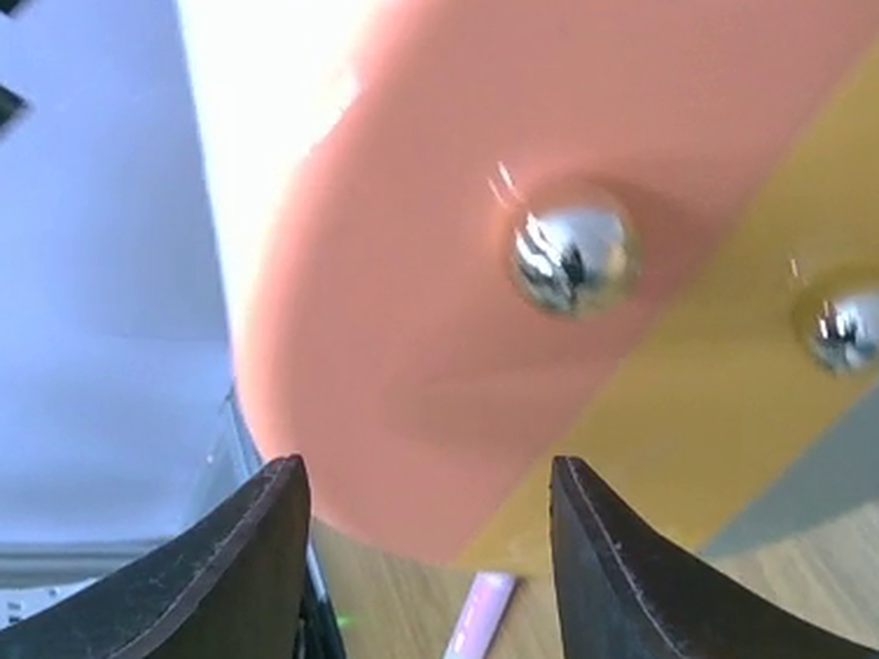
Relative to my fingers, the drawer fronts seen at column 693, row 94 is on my right.
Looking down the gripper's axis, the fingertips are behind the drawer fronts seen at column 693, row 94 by 5 cm.
